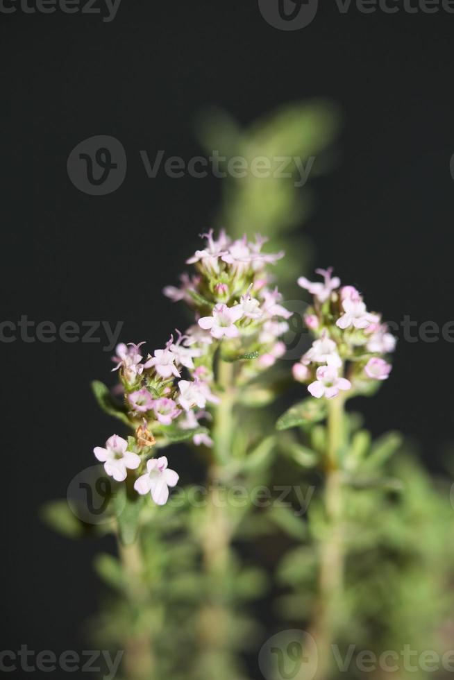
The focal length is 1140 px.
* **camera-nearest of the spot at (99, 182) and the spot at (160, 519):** The spot at (160, 519)
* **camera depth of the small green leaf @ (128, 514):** 14 centimetres
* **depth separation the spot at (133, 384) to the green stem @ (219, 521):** 3 centimetres
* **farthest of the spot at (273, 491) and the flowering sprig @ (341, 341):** The spot at (273, 491)
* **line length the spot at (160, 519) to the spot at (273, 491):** 2 centimetres
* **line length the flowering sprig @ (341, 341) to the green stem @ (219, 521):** 4 centimetres
